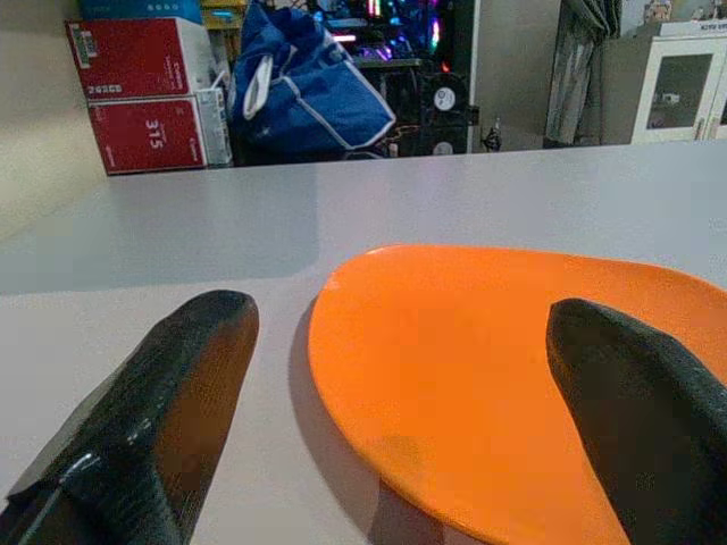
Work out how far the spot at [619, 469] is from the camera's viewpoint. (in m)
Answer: Approximately 0.077m.
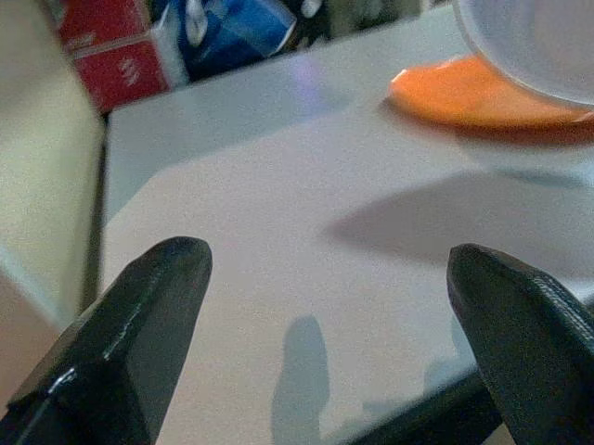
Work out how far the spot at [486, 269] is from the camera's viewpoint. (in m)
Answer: Approximately 0.085m.
